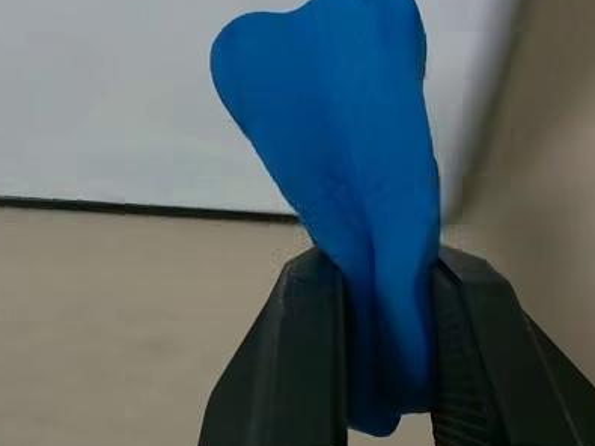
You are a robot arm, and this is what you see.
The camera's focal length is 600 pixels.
Who is nearer to the camera, the eraser at (339, 140) or pixel (472, 366)?
[A] pixel (472, 366) [B] the eraser at (339, 140)
[A]
whats closer to the camera pixel (299, 190) or pixel (41, 190)
[A] pixel (299, 190) [B] pixel (41, 190)
[A]
Estimate depth: pixel (223, 91).
[A] 94 mm [B] 141 mm
[A]
